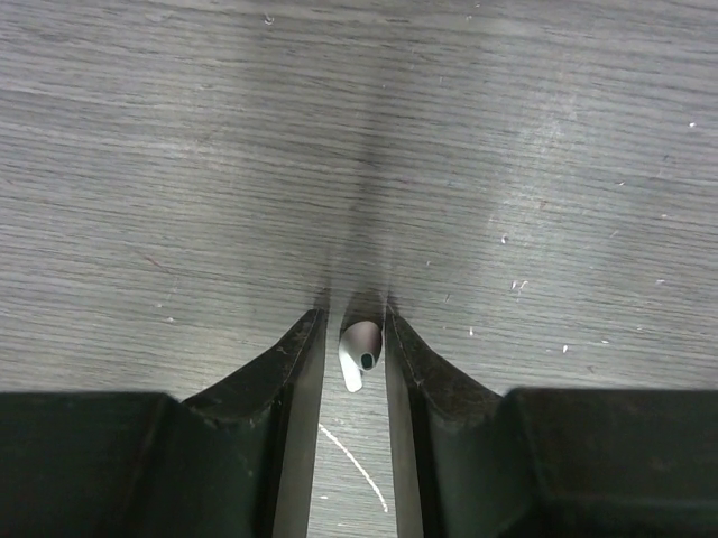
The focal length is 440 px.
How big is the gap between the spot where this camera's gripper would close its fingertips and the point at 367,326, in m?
0.006

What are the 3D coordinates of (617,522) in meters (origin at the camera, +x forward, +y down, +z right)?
(0.029, 0.017, 0.017)

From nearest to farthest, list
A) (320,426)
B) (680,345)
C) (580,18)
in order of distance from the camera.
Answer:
(580,18) < (680,345) < (320,426)

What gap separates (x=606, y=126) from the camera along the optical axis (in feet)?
0.378

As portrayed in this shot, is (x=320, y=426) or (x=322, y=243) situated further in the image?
(x=320, y=426)

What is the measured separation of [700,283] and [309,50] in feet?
0.452

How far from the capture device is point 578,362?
0.157 metres

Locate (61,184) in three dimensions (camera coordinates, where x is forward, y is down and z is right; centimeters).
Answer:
(12.9, -2.6, -8.8)

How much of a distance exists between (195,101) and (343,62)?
0.041 m

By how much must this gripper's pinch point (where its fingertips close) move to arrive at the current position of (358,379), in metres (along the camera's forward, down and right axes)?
(0.009, 0.022, 0.002)

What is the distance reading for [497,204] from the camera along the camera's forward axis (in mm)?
127

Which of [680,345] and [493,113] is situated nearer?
[493,113]

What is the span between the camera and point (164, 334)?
15.7 cm

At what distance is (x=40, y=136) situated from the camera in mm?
122

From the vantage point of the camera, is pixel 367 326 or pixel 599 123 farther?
pixel 367 326

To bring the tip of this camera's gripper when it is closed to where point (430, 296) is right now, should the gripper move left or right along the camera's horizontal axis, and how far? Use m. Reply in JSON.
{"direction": "right", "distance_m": 0.026}

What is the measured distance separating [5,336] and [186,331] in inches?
2.74

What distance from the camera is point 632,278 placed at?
13.8 cm

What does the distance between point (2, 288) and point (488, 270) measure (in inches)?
6.44

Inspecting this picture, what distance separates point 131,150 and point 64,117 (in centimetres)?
1.9

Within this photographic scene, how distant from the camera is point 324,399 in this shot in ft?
0.559

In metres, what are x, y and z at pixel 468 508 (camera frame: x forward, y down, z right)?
(0.051, 0.028, 0.013)

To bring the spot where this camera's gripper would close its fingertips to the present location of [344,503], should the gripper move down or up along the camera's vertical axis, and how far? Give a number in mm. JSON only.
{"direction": "down", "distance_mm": 93}

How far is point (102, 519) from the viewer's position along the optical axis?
0.029 meters

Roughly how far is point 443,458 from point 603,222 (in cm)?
10.6

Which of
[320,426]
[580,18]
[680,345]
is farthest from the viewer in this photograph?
[320,426]

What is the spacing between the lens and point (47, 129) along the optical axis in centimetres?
12.1
